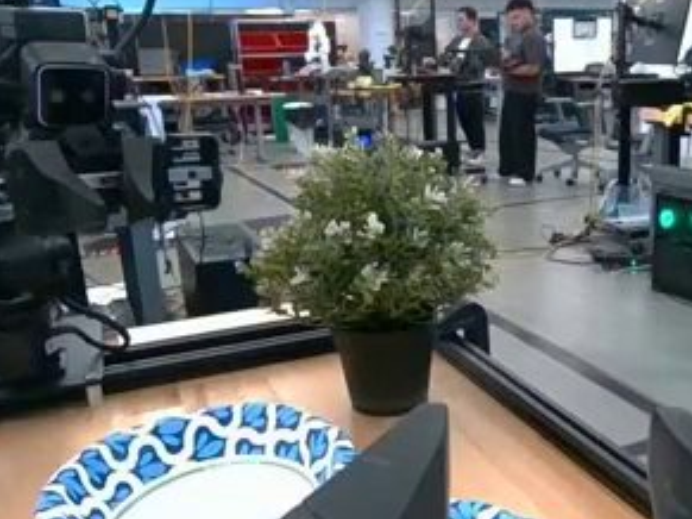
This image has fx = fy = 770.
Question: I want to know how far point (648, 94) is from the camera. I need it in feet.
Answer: 11.5 feet.

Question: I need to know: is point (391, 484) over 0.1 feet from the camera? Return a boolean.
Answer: True

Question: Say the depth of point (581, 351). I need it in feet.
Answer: 10.0 feet.

